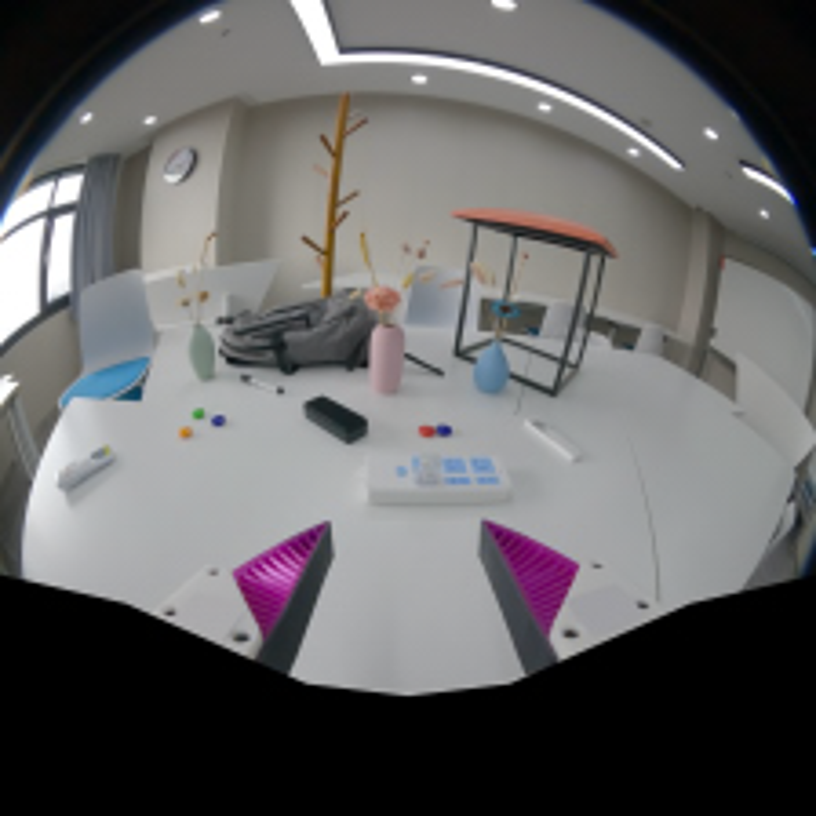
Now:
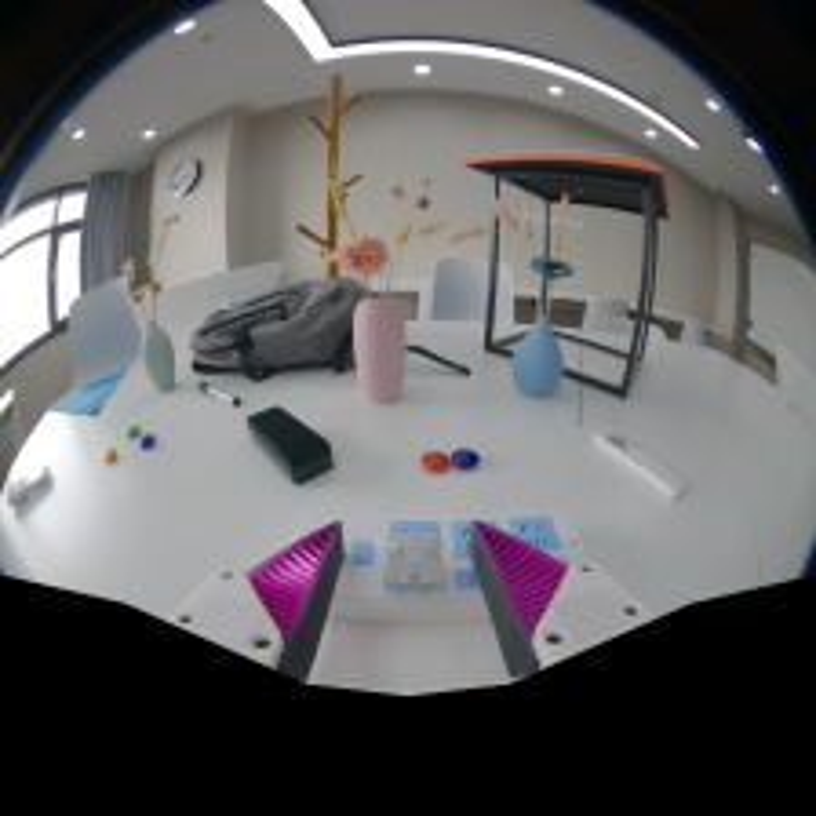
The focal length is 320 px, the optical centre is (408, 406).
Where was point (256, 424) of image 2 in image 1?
[315, 407]
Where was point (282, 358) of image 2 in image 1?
[307, 358]
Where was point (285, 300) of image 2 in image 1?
[309, 312]
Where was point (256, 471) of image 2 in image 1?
[317, 437]
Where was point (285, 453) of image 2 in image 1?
[341, 424]
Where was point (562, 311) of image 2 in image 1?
[526, 312]
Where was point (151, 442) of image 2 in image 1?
[221, 421]
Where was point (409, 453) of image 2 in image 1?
[410, 426]
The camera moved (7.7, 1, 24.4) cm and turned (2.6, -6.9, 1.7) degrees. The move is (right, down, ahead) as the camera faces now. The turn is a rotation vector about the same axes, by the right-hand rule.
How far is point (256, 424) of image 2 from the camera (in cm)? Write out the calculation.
In image 1: (315, 407)
Lens distortion: too large to triangulate
Depth by eye ≈ 35.7 cm
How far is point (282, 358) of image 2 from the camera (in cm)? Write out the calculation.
In image 1: (307, 358)
Lens distortion: too large to triangulate
Depth by eye ≈ 58.1 cm
